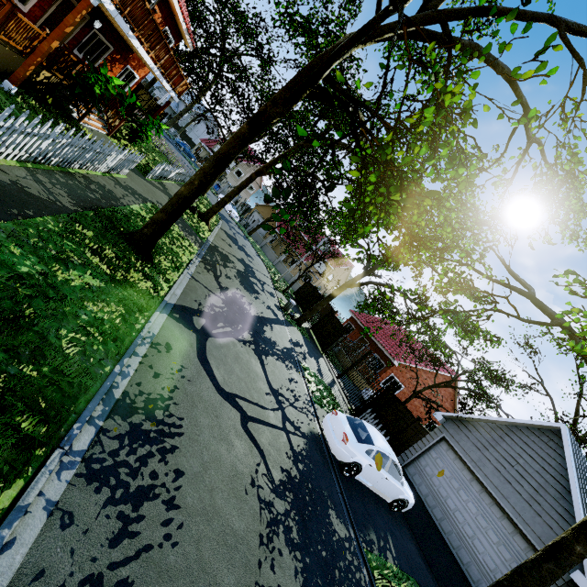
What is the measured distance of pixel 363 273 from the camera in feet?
69.8

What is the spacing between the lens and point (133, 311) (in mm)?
6227

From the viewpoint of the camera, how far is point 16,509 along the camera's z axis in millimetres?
2629

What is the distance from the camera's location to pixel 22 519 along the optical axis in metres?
2.66

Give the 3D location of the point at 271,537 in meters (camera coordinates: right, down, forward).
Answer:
(-0.36, 4.12, 4.96)

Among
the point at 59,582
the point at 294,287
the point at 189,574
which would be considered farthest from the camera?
the point at 294,287

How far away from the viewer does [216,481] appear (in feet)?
15.8

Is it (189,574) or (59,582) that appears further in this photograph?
(189,574)

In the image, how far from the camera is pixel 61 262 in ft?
17.4

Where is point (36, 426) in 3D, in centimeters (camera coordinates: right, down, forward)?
(-284, 146, 324)

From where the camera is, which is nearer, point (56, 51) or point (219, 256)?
point (56, 51)

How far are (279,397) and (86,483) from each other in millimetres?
6592

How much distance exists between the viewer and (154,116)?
660 inches

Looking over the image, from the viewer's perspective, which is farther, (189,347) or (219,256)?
(219,256)

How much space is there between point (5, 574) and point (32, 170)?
24.6 ft

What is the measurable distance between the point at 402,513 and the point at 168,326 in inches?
436

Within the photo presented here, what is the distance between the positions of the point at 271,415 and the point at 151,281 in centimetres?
487

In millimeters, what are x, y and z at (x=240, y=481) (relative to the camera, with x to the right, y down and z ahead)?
(-951, 3383, 5293)

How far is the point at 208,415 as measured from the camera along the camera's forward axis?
5871 mm

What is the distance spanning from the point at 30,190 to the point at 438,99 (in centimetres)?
763

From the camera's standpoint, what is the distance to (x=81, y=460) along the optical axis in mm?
3395

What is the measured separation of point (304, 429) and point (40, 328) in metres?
7.63

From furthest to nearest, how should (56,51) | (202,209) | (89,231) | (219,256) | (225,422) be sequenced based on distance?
(202,209) → (219,256) → (56,51) → (89,231) → (225,422)
